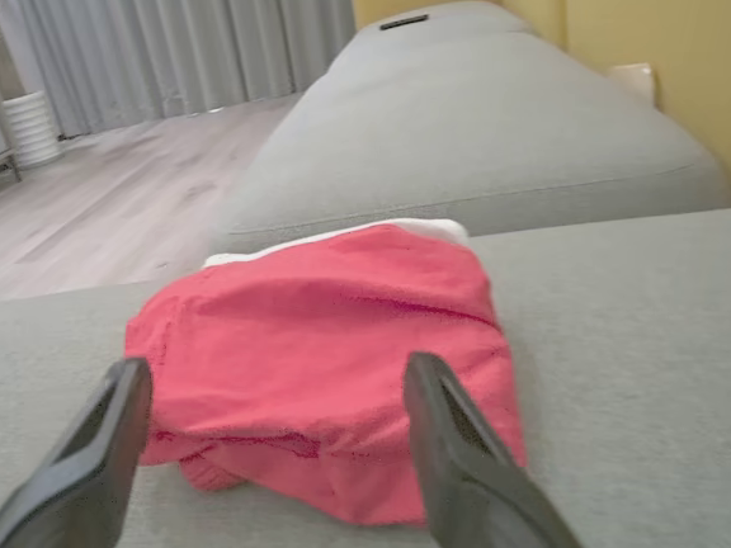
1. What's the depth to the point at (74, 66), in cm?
Roughly 388.9 cm
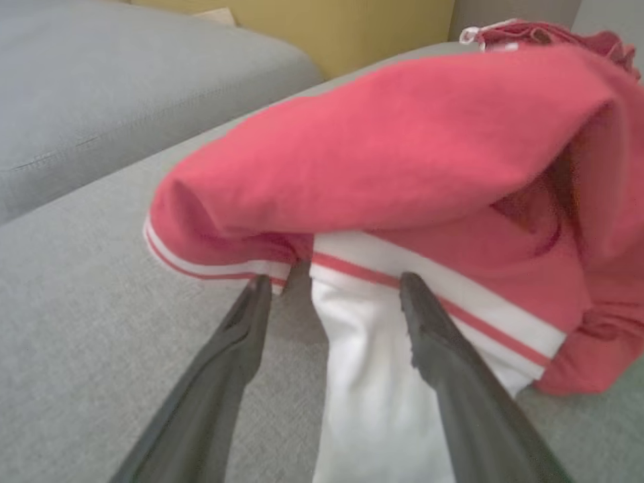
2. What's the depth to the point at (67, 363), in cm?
Roughly 14.3 cm
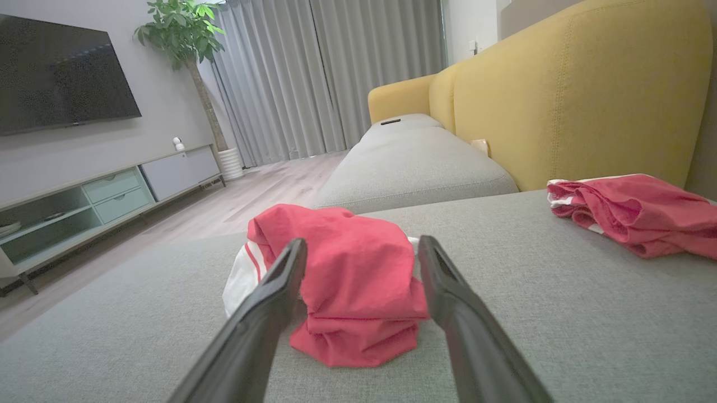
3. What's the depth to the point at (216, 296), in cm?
Roughly 34.5 cm
